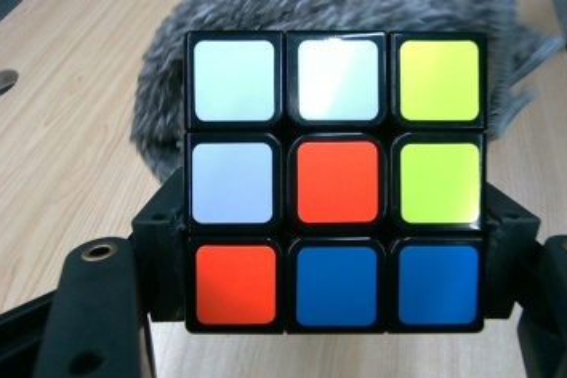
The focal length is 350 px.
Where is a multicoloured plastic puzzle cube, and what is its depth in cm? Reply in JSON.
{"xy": [337, 116], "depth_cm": 7.3}
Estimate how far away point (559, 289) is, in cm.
6.2
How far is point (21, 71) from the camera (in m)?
0.36
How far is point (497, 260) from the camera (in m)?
0.08
